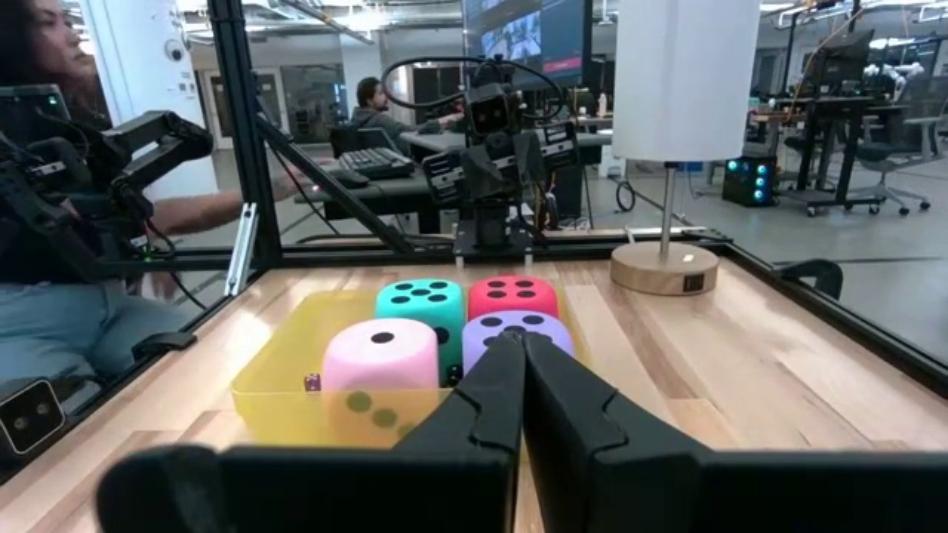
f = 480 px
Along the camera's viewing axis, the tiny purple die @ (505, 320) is 37.4 cm out.
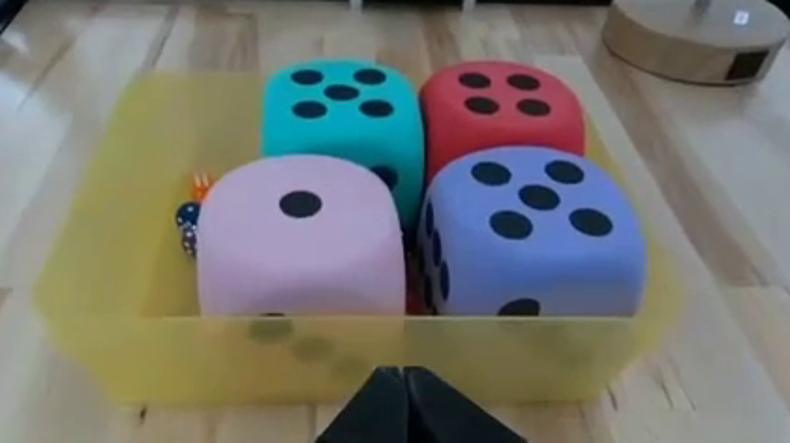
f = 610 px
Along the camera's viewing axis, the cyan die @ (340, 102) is 30.0 cm out.
